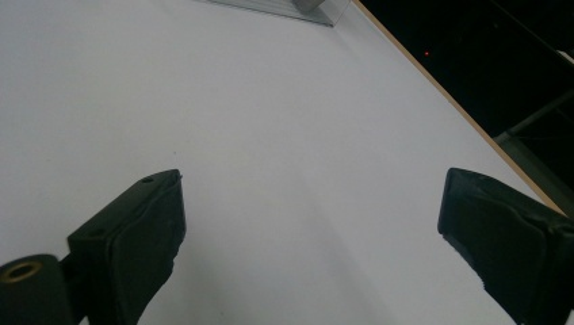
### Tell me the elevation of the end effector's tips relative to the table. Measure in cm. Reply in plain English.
The drop is 5.9 centimeters.

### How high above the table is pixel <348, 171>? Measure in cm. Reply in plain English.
Its height is 0.0 centimeters.

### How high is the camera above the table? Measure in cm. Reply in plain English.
The camera is at 13.7 centimeters.

